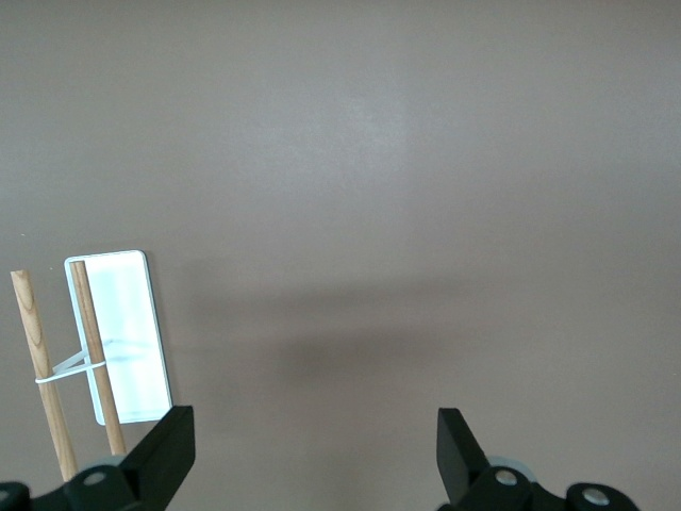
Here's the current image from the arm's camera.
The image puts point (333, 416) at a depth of 58 cm.
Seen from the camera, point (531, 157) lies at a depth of 53 cm.
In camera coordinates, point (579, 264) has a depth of 55 cm.
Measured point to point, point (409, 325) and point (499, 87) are 33 cm apart.
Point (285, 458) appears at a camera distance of 59 cm.
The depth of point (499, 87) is 51 cm.
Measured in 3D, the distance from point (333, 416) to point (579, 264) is 40 cm.
